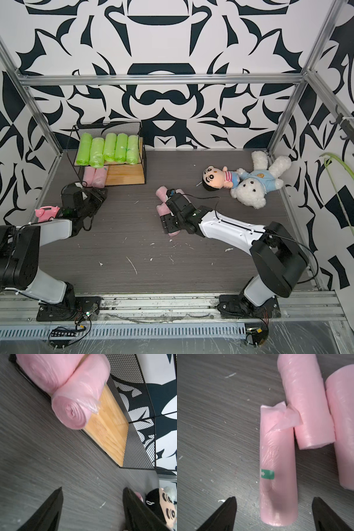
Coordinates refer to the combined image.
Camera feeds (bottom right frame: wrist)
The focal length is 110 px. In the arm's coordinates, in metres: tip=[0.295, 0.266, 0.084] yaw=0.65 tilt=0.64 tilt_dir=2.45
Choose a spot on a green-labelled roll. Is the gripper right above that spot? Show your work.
Green-labelled roll: at (277, 461)
Spot straight below the gripper: (280, 493)
Gap right in the picture ≈ -0.003 m
Gap up in the picture ≈ 0.034 m
Picture right, in the arm's axes = (cos(yaw), sin(yaw)) = (cos(0.65), sin(0.65)) = (0.796, 0.605)
Picture up, in the arm's axes = (-sin(yaw), cos(yaw)) = (-0.605, 0.796)
Move = gap right × picture right + gap up × picture up = -0.003 × (0.796, 0.605) + 0.034 × (-0.605, 0.796) = (-0.023, 0.025) m
Goal = tip + move = (0.295, 0.266) + (-0.023, 0.025) = (0.272, 0.291) m
Distance to move = √((-0.023)² + 0.025²) = 0.034 m
Lined up (within 0.02 m)? 0.034 ≥ 0.02, so no
